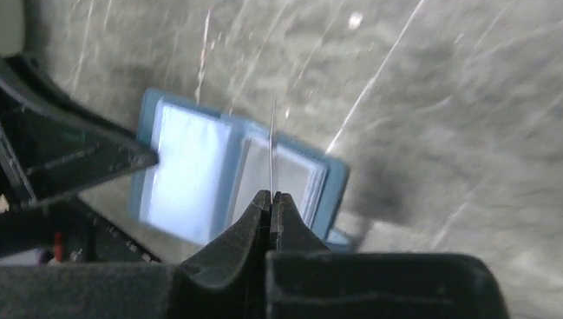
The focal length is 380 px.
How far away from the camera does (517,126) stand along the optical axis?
163 mm

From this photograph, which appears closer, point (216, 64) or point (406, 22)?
point (406, 22)

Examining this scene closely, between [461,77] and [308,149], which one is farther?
[308,149]

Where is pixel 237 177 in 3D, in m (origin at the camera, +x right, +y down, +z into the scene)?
(-0.031, 0.013, 0.265)

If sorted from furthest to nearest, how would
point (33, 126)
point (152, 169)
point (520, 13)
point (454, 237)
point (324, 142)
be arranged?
point (152, 169) > point (33, 126) > point (324, 142) > point (454, 237) > point (520, 13)

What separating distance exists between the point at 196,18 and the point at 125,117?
0.128 m

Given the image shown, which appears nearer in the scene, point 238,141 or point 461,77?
point 461,77

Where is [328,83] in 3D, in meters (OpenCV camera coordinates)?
(0.027, -0.044, 0.218)

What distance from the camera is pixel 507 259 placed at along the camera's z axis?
0.172 meters

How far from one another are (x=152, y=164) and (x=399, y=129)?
0.179 m

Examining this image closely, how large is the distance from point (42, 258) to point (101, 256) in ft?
0.295

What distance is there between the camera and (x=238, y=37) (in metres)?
0.255

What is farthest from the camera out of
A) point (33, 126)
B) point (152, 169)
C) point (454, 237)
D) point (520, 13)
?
point (152, 169)

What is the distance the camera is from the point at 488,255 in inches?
6.96

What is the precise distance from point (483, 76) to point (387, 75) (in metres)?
0.046

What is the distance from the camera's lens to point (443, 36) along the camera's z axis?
17.7cm

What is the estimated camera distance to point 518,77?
0.160 meters

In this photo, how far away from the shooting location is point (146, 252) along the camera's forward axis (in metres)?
0.359

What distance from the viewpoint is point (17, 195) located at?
9.80 inches

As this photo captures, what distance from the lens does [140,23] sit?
31.9cm

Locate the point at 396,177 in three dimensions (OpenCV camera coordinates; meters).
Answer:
(0.062, 0.010, 0.200)

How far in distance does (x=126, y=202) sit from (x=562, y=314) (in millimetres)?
345

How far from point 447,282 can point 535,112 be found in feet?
0.527
